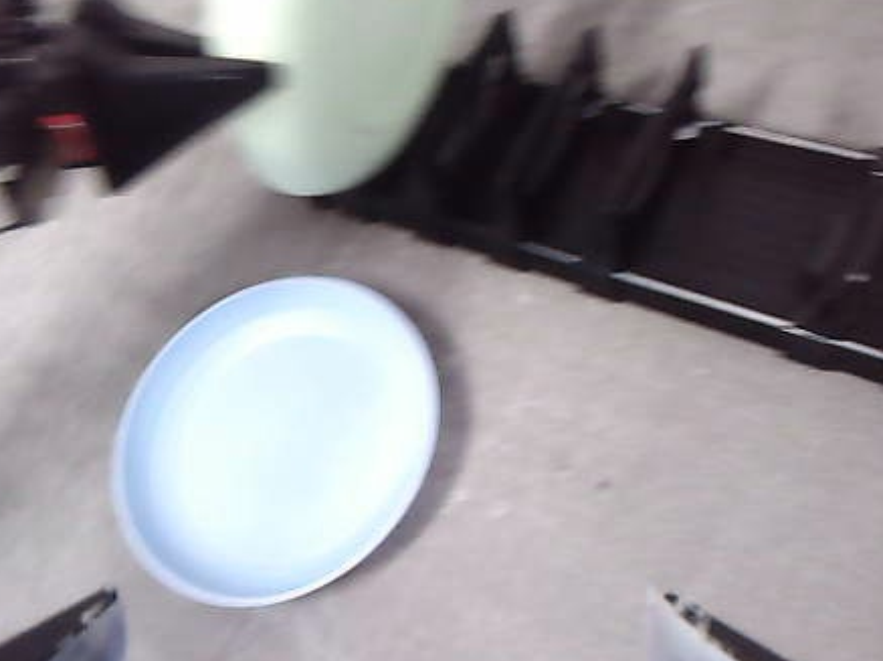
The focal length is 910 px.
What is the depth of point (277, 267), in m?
0.587
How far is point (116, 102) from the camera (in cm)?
37.4
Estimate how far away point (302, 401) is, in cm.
53.6
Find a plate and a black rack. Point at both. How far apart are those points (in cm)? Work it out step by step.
Plate: at (277, 439), depth ≈ 53.2 cm
Black rack: at (865, 263), depth ≈ 44.9 cm
Gap across the image ≈ 31.2 cm
Depth gap = 53.2 − 44.9 = 8.3 cm
Distance = √(gap across the image² + depth gap²) = √(31.2² + 8.3²) = 32.3 cm
